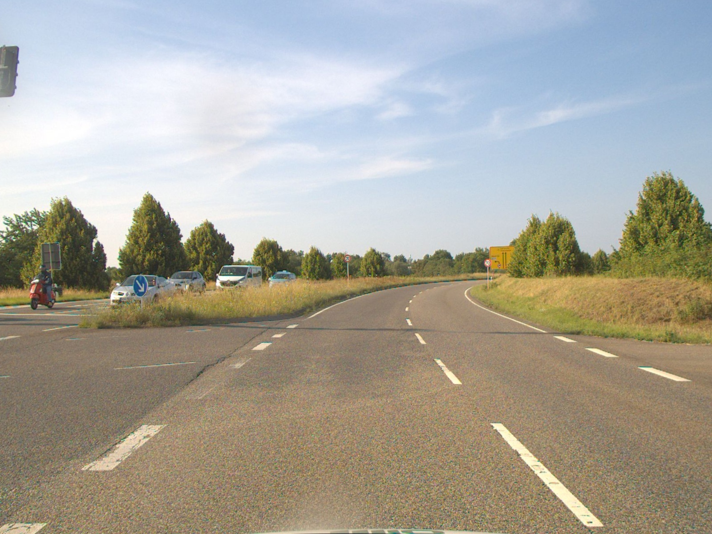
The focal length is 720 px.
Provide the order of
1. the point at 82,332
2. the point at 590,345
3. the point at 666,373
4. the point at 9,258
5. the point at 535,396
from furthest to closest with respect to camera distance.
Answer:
the point at 9,258
the point at 82,332
the point at 590,345
the point at 666,373
the point at 535,396

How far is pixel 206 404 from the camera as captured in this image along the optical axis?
8.44 m

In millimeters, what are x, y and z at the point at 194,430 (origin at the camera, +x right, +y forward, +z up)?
(-1576, 6990, -1516)

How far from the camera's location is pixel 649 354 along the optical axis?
14540mm

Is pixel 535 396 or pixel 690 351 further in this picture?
pixel 690 351

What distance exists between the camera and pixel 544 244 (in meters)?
53.2

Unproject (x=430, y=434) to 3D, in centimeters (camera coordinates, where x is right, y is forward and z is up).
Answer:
(74, 705, -156)

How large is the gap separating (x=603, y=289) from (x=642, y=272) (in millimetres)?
2968

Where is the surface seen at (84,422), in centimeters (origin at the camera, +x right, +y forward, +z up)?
(-280, 739, -153)

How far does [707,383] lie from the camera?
35.4 feet

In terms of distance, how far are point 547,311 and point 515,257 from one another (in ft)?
139

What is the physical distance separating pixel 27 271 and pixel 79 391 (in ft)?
179

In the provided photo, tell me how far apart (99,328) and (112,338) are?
8.65 ft

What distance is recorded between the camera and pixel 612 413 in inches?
325

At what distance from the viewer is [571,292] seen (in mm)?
29712

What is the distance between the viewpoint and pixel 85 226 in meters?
59.4

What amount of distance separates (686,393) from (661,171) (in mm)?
30930

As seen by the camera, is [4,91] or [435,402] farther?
[4,91]

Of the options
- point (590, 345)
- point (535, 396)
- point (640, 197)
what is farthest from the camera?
point (640, 197)

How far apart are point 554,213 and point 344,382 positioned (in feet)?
154

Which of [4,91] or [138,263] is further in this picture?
[138,263]

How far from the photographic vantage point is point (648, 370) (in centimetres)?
1227

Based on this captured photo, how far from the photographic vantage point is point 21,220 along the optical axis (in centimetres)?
7025
